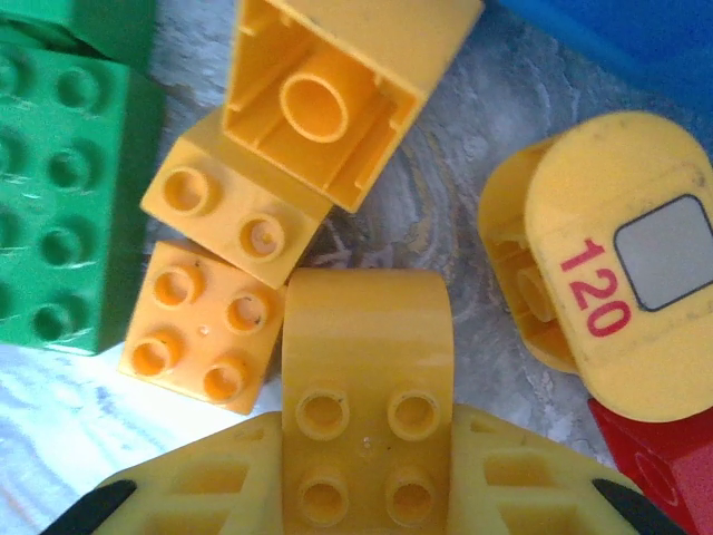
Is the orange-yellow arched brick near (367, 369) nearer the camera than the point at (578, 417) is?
Yes.
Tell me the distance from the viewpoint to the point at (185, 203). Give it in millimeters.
That's 86 mm.
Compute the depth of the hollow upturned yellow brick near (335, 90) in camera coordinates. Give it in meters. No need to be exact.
The hollow upturned yellow brick near (335, 90) sits about 0.07 m away.
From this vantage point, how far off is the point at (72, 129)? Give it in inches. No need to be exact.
The camera is 4 in from the point at (72, 129).
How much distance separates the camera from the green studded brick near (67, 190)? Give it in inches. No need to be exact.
The depth is 4 in.
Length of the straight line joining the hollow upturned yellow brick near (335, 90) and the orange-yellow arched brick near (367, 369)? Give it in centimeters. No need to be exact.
Somewhere around 5 cm.
